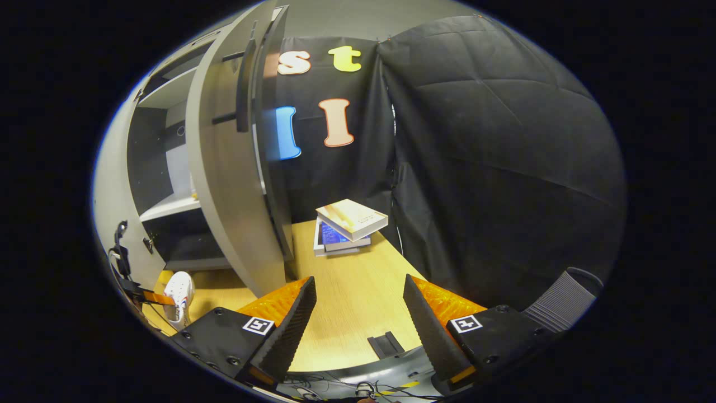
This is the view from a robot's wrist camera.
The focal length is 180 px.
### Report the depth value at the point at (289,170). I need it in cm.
About 76.6 centimetres.

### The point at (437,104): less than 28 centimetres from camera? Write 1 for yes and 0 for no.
0

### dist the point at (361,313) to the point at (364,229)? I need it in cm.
About 29.7 centimetres.

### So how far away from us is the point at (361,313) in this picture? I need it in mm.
About 361 millimetres.

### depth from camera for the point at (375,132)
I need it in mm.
About 904 millimetres.

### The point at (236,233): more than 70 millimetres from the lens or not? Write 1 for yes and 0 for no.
1

